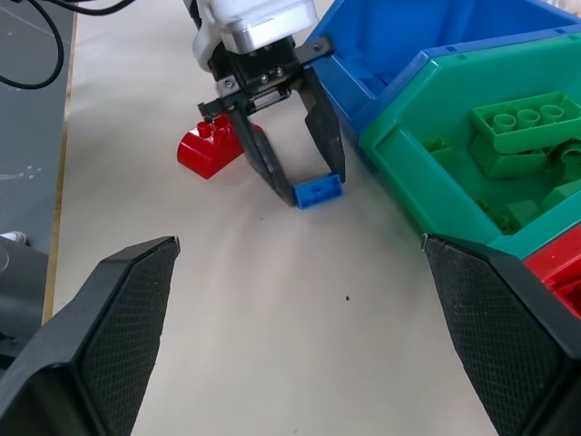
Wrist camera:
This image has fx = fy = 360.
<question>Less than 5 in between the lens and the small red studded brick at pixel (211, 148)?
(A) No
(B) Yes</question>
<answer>A</answer>
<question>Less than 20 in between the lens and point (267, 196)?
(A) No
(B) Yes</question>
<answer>B</answer>
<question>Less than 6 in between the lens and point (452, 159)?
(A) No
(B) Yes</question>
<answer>A</answer>
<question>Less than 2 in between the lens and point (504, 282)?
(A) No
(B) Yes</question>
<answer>A</answer>
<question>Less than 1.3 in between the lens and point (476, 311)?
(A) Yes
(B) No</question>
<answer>B</answer>
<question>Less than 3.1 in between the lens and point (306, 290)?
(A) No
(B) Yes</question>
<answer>A</answer>
